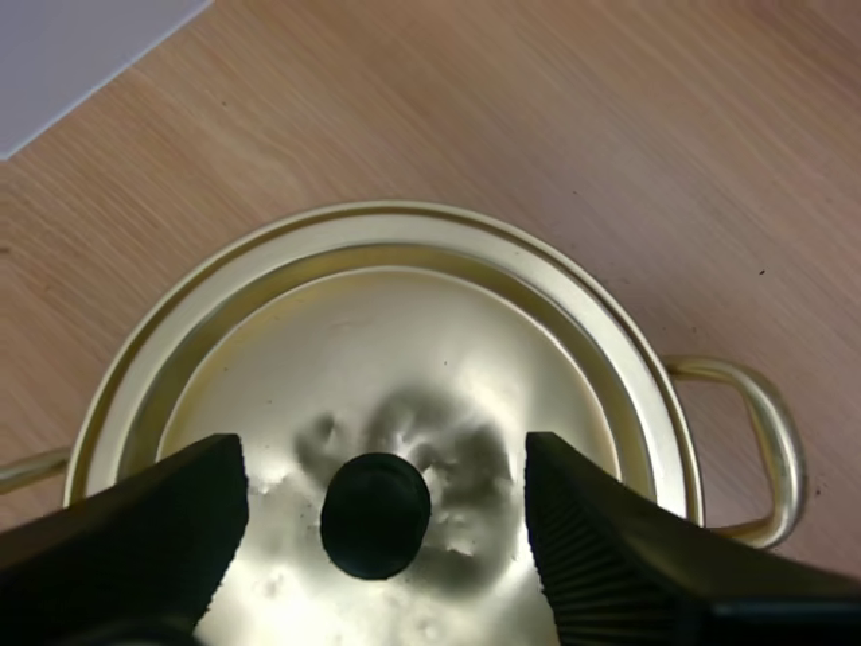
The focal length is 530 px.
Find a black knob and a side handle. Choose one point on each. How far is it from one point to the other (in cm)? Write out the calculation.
Black knob: at (376, 514), depth ≈ 12.1 cm
Side handle: at (780, 444), depth ≈ 13.1 cm
Difference across the image ≈ 10.2 cm
Depth difference = 13.1 − 12.1 = 1.0 cm
Total distance = √(difference across the image² + depth difference²) = √(10.2² + 1.0²) = 10.2 cm
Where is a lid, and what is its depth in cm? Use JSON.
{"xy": [390, 351], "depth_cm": 15.1}
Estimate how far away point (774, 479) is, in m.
0.133
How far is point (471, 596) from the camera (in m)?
0.138
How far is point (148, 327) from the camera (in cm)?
14.9
